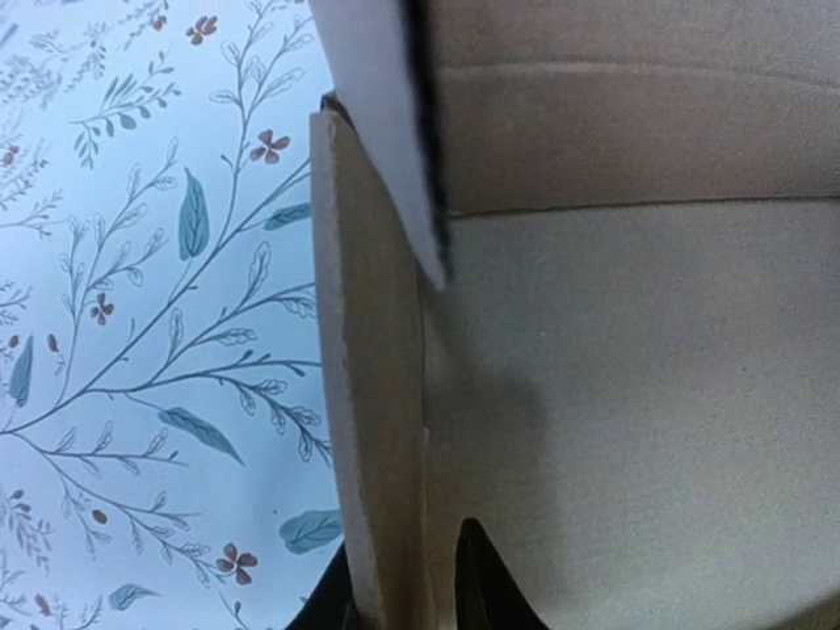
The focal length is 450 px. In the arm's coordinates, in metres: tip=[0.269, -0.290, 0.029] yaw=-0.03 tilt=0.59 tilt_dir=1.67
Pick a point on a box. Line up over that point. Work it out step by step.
Box: pixel (613, 393)
Spot straight below the gripper: (422, 518)
Gap right in the image ≈ 0.051 m
Gap up in the image ≈ 0.033 m
Image right, in the arm's axes = (cos(yaw), sin(yaw)) = (cos(-0.03), sin(-0.03)) = (1.000, -0.030)
Image up, in the arm's axes = (-sin(yaw), cos(yaw)) = (0.030, 1.000)
Move = gap right × image right + gap up × image up = 0.051 × (1.000, -0.030) + 0.033 × (0.030, 1.000) = (0.052, 0.031) m
Goal = tip + move = (0.269, -0.290) + (0.052, 0.031) = (0.321, -0.259) m
Length of the move = √(0.052² + 0.031²) = 0.061 m
Lined up already (within 0.02 m)? 0.061 ≥ 0.02, so no
